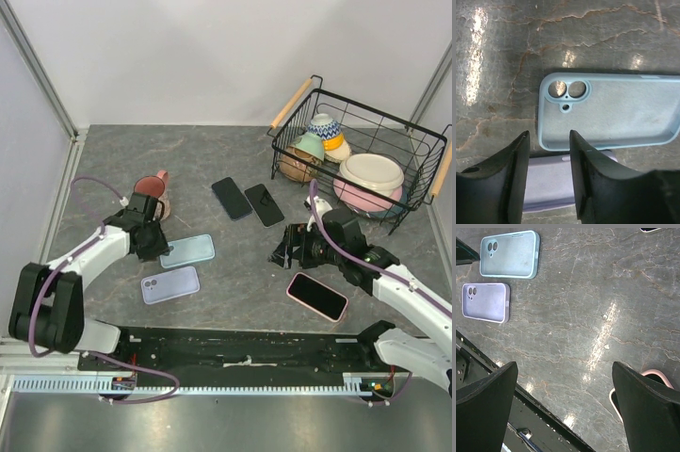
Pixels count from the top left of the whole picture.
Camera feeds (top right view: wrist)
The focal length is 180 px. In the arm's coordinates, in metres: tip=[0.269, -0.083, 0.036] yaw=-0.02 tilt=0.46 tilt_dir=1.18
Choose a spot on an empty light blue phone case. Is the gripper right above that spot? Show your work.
Empty light blue phone case: at (614, 112)
Going straight down, the gripper lands at: (544, 120)
Gap right in the image ≈ 0.070 m
Gap up in the image ≈ 0.003 m
Image right, in the arm's axes = (cos(yaw), sin(yaw)) = (cos(-0.02), sin(-0.02)) = (1.000, -0.020)
Image up, in the arm's axes = (-sin(yaw), cos(yaw)) = (0.020, 1.000)
Move = gap right × image right + gap up × image up = 0.070 × (1.000, -0.020) + 0.003 × (0.020, 1.000) = (0.070, 0.002) m
New position = tip + move = (0.269, -0.083) + (0.070, 0.002) = (0.339, -0.081) m
Length of the move = √(0.070² + 0.002²) = 0.070 m
Lined up (within 0.02 m)? 0.070 ≥ 0.02, so no
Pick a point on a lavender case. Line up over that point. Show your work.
Lavender case: at (549, 182)
Going straight down, the gripper lands at: (544, 120)
Gap right in the image ≈ 0.003 m
Gap up in the image ≈ -0.080 m
Image right, in the arm's axes = (cos(yaw), sin(yaw)) = (cos(-0.02), sin(-0.02)) = (1.000, -0.020)
Image up, in the arm's axes = (-sin(yaw), cos(yaw)) = (0.020, 1.000)
Move = gap right × image right + gap up × image up = 0.003 × (1.000, -0.020) + (-0.080) × (0.020, 1.000) = (0.001, -0.080) m
New position = tip + move = (0.269, -0.083) + (0.001, -0.080) = (0.270, -0.163) m
Length of the move = √(0.001² + (-0.080)²) = 0.080 m
Already lined up (within 0.02 m)? 0.080 ≥ 0.02, so no
